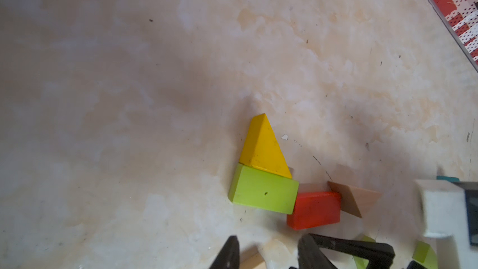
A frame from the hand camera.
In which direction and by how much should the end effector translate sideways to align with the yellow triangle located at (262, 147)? 0.4 cm left
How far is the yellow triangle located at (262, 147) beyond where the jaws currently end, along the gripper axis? Roughly 6.8 cm
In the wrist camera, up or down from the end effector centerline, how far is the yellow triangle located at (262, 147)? 1.5 cm up
